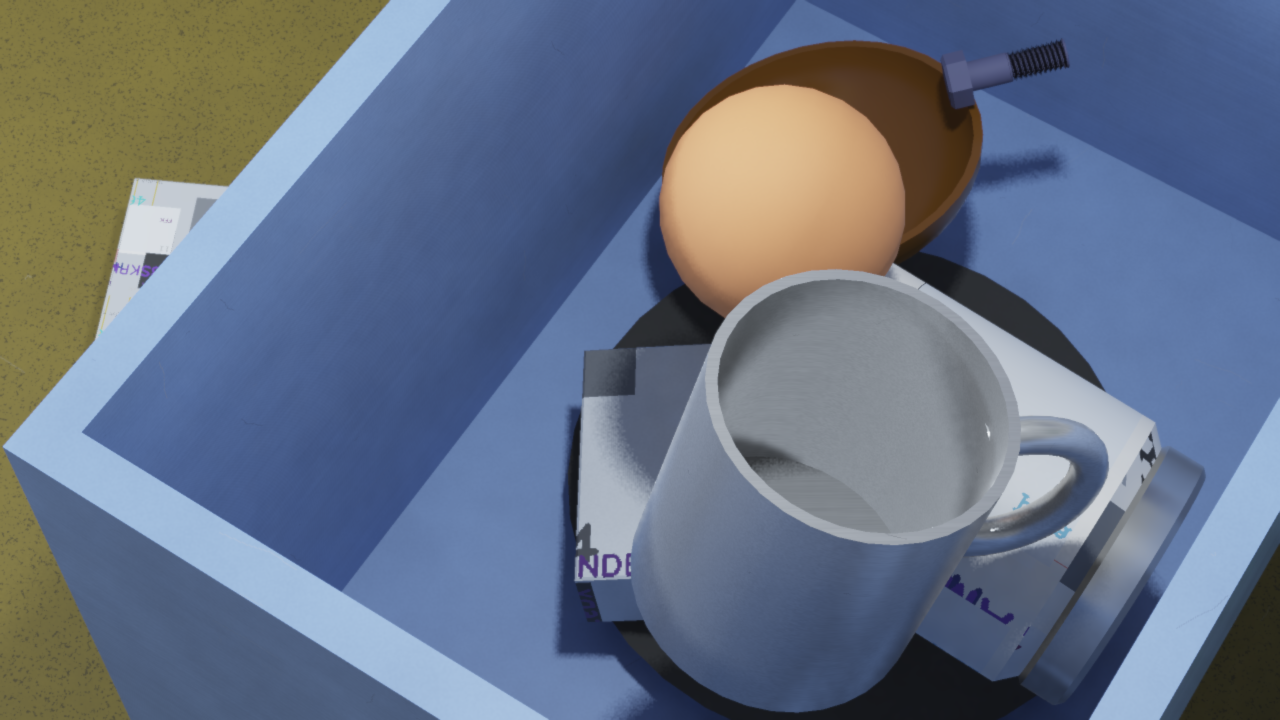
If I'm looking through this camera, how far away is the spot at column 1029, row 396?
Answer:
That's 69.4 cm.
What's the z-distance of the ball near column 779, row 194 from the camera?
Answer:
64.8 cm or so.
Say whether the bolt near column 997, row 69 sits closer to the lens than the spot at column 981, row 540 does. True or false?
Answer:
false
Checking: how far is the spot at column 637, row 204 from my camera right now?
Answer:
The depth is 88.1 cm.
